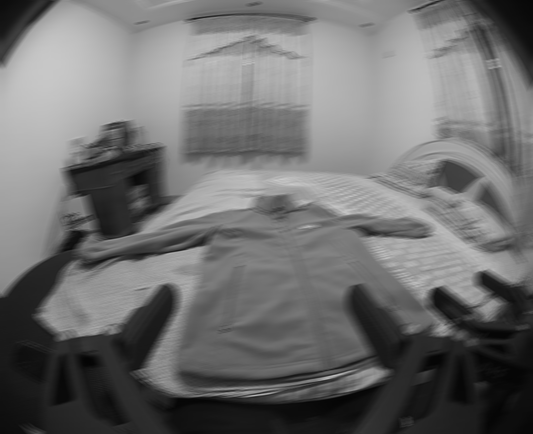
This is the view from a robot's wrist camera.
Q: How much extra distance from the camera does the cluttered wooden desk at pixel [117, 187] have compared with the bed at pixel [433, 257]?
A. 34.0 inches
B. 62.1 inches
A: A. 34.0 inches
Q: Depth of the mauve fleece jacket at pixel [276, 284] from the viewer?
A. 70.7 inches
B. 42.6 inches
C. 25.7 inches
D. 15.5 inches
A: D. 15.5 inches
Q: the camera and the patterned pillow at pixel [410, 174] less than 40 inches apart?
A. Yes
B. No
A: B. No
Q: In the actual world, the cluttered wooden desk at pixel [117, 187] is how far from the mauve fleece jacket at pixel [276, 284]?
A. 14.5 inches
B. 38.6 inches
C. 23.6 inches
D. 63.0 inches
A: D. 63.0 inches
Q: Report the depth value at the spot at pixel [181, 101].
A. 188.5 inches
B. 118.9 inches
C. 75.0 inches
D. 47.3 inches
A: C. 75.0 inches
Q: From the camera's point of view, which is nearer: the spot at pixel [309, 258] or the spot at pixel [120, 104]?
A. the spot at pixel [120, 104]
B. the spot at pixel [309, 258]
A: B. the spot at pixel [309, 258]
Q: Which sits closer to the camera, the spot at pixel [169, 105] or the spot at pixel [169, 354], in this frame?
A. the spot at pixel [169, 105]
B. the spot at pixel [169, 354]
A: B. the spot at pixel [169, 354]
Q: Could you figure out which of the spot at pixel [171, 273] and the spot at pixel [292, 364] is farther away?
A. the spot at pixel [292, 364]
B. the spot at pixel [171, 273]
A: B. the spot at pixel [171, 273]
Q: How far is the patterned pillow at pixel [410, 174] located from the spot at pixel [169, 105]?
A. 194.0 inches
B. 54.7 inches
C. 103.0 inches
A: C. 103.0 inches
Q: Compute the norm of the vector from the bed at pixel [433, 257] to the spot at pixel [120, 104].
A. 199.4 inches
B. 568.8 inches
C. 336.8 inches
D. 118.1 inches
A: D. 118.1 inches
